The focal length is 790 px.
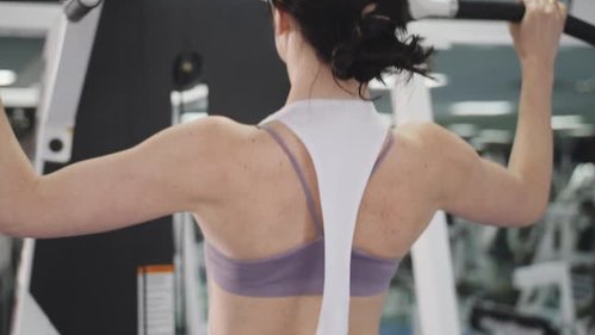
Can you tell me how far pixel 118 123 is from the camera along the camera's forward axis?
1476mm

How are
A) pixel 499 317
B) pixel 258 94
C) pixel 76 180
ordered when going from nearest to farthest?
pixel 76 180
pixel 258 94
pixel 499 317

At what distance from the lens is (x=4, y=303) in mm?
2629

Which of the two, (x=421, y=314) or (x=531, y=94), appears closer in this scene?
(x=531, y=94)

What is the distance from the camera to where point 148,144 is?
33.1 inches

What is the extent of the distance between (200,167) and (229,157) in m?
0.04

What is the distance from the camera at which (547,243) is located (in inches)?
268

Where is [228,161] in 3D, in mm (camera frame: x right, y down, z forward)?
(-76, -7, 867)

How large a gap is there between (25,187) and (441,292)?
1.02 m

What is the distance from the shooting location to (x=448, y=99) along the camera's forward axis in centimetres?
1169

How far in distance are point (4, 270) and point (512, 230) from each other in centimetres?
755

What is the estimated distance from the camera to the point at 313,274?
919 mm

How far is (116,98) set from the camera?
1473 mm

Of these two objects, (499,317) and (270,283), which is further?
(499,317)

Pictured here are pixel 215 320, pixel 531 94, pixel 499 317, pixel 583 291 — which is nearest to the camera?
pixel 215 320

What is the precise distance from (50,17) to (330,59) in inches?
32.6

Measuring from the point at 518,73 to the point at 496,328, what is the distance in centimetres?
561

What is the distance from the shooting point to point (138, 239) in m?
1.53

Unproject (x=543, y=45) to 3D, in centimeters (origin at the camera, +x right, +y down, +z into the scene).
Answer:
(36, -18, 115)

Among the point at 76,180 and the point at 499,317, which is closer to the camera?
the point at 76,180

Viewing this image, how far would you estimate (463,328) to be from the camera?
20.5ft

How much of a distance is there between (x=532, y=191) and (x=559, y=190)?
9.98 m

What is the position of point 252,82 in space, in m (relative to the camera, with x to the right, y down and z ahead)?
(-0.09, -0.17, 1.55)
